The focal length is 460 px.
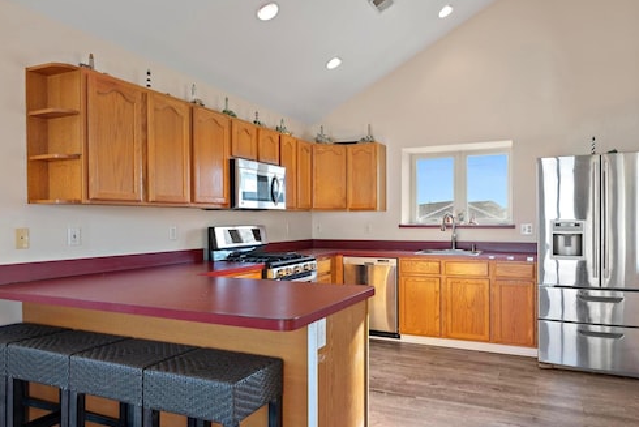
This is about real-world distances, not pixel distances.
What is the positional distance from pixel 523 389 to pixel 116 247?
300 cm

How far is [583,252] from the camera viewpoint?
3586mm

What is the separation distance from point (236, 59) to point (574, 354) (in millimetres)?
3583

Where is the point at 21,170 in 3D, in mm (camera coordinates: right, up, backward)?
(-1596, 229, -2513)

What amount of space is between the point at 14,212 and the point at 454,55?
13.6 feet

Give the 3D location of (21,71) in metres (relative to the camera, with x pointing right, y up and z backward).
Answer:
(-1.59, 0.76, -2.52)

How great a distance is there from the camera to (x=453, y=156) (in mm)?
5005

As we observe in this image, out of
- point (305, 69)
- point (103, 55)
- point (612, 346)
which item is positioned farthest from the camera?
point (305, 69)

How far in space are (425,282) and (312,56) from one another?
2.35m

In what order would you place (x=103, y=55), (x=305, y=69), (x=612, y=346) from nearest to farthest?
(x=103, y=55)
(x=612, y=346)
(x=305, y=69)

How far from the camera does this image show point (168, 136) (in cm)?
308

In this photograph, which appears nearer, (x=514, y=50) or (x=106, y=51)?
(x=106, y=51)

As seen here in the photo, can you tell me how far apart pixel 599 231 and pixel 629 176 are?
1.52 ft

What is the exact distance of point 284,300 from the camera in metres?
1.83

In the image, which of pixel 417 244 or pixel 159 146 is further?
pixel 417 244

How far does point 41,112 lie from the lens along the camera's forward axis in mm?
2498

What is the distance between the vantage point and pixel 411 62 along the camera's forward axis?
498 centimetres

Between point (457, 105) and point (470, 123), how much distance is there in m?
0.24

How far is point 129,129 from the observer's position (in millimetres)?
2792

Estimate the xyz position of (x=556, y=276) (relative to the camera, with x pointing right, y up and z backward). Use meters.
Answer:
(1.94, -0.51, -3.69)

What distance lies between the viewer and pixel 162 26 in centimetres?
305

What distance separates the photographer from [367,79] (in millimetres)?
5019
